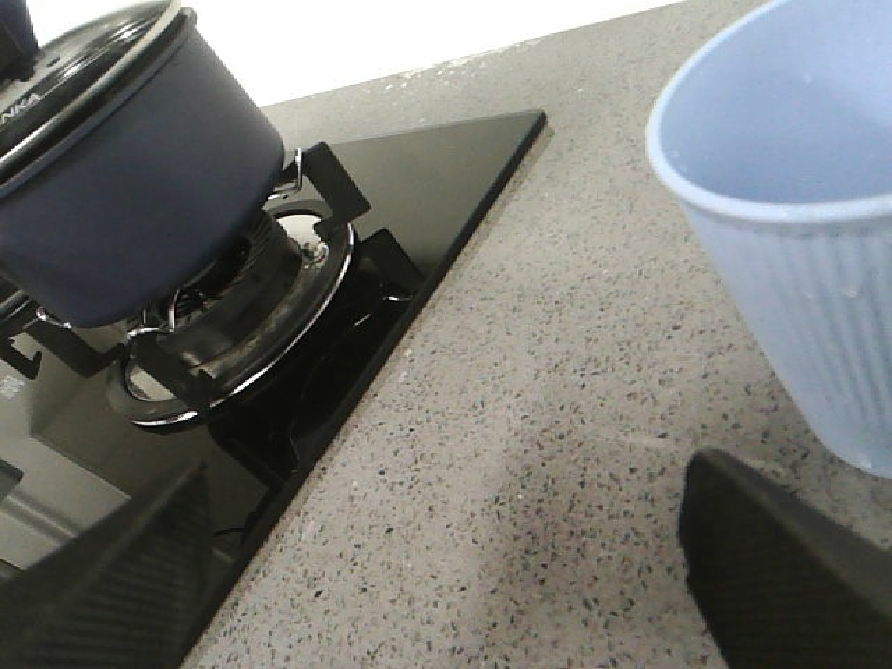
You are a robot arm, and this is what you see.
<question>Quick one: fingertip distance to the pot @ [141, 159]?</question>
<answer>Estimated at 24.1 cm.</answer>
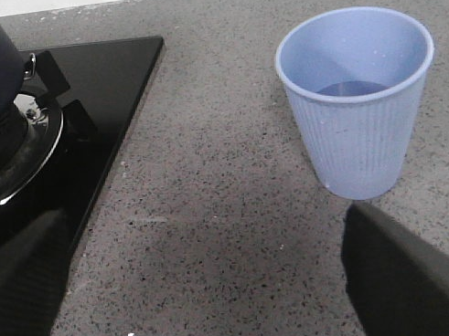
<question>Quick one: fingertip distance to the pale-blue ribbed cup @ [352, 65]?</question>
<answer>Estimated at 20.8 cm.</answer>
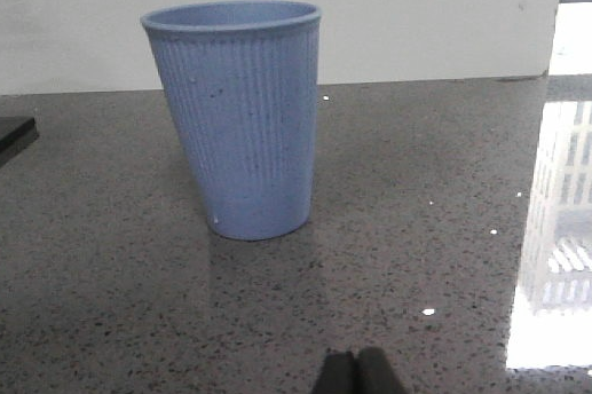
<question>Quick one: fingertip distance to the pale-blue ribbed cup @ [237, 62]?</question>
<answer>Estimated at 16.7 cm.</answer>
